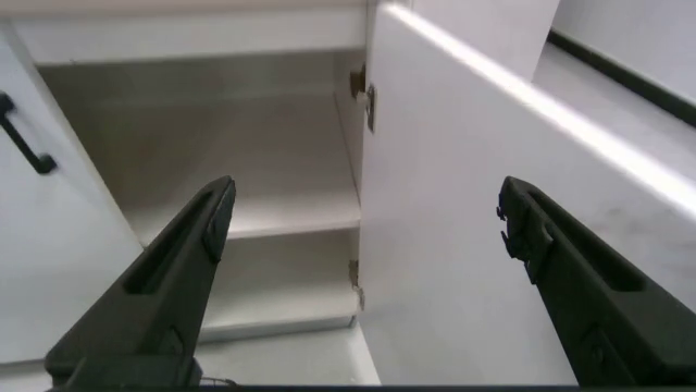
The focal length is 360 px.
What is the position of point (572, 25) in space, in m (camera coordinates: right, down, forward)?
(1.245, -0.925, 1.890)

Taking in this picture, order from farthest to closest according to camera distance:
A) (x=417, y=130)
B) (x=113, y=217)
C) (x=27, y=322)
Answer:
(x=27, y=322)
(x=113, y=217)
(x=417, y=130)

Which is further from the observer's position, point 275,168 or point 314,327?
point 314,327

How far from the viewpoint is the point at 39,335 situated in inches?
27.05

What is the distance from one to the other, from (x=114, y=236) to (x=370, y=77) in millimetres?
437

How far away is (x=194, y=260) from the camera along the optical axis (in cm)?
9.4

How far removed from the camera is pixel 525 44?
3.322 ft

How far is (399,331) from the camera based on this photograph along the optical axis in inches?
19.28

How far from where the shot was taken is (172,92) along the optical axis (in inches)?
34.12

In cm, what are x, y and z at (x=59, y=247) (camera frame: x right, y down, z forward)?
(-42.6, 7.6, 53.5)

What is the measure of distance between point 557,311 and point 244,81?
2.937ft

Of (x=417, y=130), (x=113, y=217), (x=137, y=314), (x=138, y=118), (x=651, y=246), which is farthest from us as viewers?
(x=138, y=118)

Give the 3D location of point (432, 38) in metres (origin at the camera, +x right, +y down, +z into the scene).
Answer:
(0.068, -0.119, 0.266)

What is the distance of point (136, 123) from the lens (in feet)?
2.660

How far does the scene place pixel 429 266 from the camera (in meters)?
0.354

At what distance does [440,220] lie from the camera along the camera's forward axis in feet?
1.019

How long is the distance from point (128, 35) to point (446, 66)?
306 mm

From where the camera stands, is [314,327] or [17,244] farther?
[314,327]

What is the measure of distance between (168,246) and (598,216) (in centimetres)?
17.5

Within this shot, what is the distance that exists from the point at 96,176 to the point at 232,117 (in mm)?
395

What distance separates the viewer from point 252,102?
2.831ft

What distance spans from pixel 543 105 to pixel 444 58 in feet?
0.308

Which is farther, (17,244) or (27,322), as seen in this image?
(27,322)
